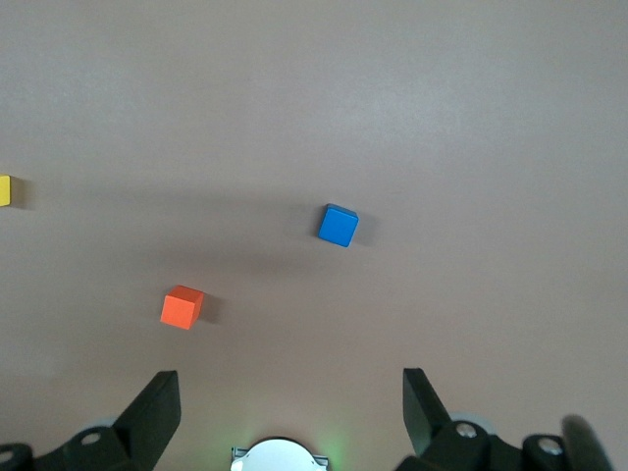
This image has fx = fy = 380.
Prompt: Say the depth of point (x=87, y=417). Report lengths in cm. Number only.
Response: 73.2

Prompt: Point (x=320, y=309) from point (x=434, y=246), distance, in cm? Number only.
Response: 22.0

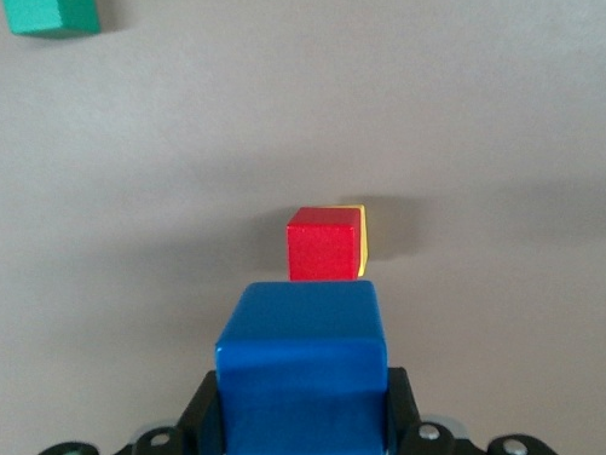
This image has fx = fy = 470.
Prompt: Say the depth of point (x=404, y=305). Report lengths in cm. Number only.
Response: 43.7

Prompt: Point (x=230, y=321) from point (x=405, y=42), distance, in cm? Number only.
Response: 30.1

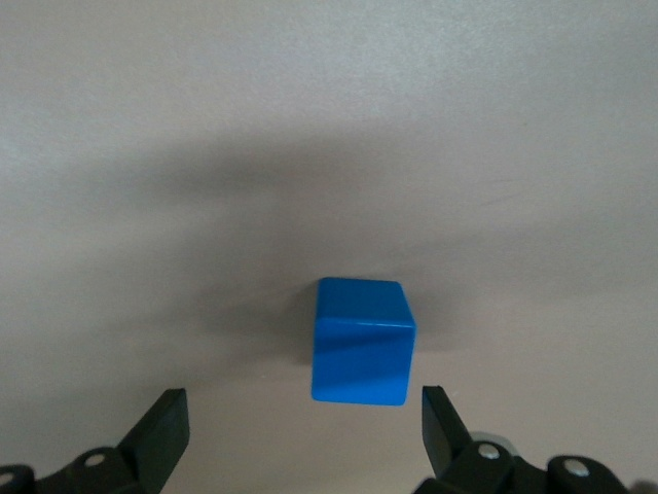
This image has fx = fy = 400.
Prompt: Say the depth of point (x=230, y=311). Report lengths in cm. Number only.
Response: 24.3

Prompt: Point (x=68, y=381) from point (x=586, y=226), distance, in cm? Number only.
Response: 33.6

